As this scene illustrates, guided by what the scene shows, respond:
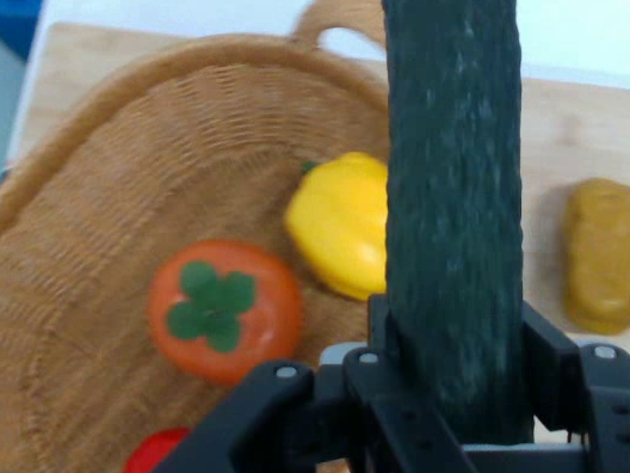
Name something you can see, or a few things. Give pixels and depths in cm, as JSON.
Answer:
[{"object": "cucumber", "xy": [452, 180], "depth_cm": 15.7}]

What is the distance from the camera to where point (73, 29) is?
533 mm

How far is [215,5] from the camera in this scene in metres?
0.530

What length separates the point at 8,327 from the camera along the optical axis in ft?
1.505

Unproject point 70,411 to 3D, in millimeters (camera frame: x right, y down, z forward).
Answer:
(-152, 110, 456)

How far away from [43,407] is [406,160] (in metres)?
0.373

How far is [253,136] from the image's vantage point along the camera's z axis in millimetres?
478

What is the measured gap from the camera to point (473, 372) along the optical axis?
15.5 cm

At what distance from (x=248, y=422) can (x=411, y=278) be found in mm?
53

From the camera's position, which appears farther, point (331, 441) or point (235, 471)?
point (331, 441)

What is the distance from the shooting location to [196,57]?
0.437 metres

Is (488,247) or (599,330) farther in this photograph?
(599,330)

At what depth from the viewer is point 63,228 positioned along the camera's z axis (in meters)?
0.463

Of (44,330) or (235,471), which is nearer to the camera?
(235,471)

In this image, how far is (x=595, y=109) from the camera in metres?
0.472

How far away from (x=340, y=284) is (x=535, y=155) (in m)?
0.162

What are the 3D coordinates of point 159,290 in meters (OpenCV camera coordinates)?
(-0.088, 0.031, 0.409)

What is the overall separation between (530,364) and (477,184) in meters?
0.042
